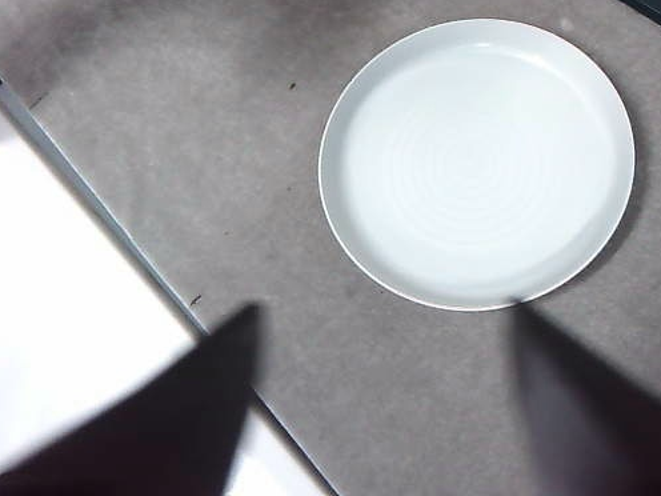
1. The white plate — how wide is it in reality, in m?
about 0.185 m
